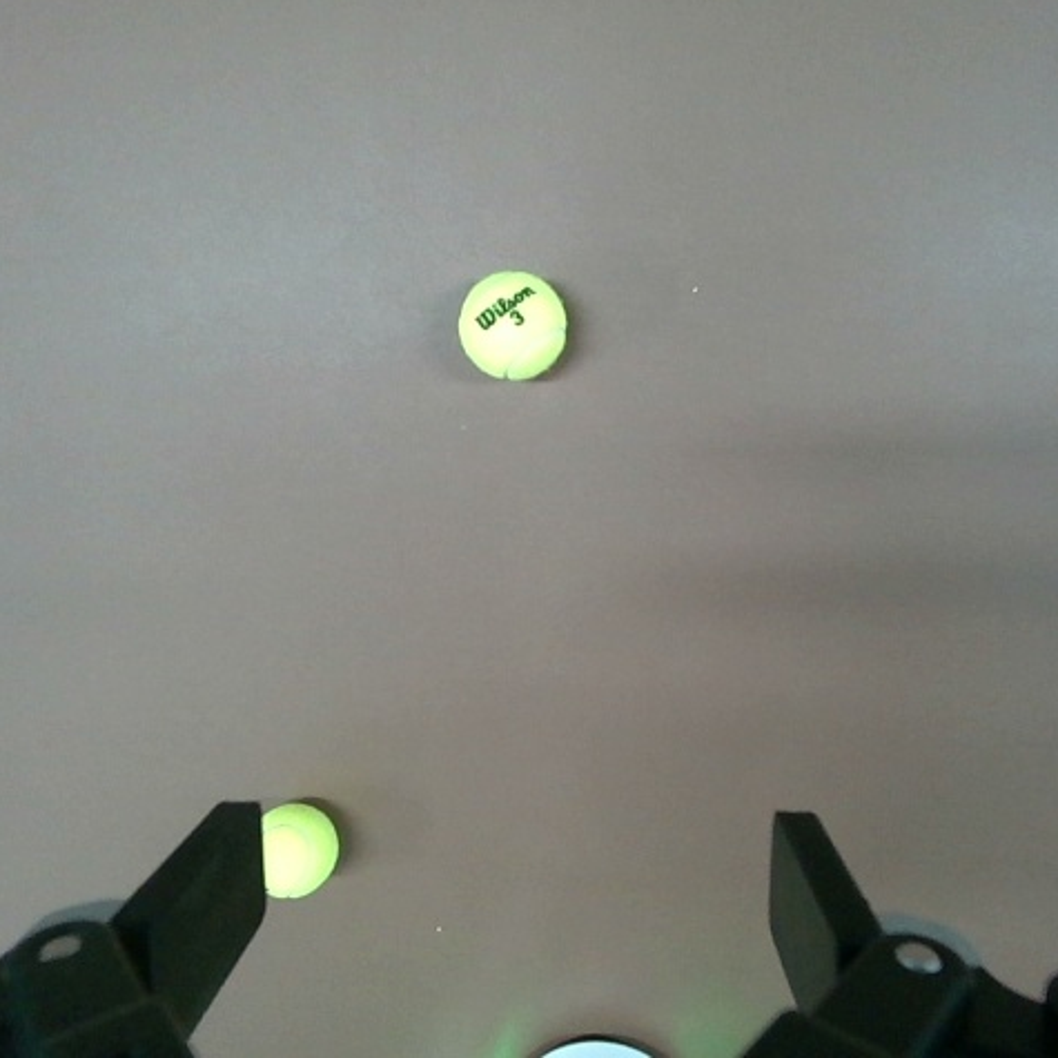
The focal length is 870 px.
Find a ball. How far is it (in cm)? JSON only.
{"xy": [513, 312], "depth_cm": 52.8}
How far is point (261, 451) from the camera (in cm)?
61.4
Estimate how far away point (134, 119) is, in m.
0.57
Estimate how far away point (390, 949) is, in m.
0.70
